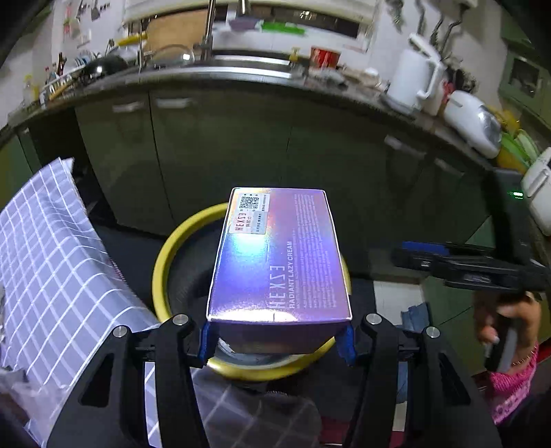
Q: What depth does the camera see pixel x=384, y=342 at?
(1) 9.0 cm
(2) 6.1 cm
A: 2
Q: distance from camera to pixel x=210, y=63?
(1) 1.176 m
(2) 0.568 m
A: 2
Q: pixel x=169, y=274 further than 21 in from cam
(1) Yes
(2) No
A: 2
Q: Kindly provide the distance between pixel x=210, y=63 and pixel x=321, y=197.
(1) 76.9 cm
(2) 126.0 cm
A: 1
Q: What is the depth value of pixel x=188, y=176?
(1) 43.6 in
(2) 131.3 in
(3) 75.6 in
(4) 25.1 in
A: 4
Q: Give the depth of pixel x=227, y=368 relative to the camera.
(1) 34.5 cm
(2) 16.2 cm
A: 2
